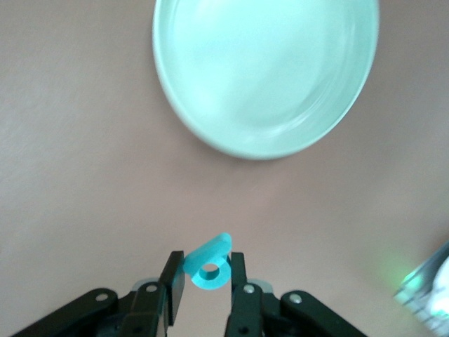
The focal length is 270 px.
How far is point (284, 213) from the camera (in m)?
0.322
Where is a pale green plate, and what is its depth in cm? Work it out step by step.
Position in the image: (261, 76)
Opposite edges: (160, 79), (365, 79)
Apparent span = 365 − 160 = 205 px
Physical span ≈ 19.5 cm
Distance from the camera = focal length × physical span / apparent span = 270 × 19.5 / 205 = 25.7 cm
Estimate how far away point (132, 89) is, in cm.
23.9
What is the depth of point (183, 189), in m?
0.282
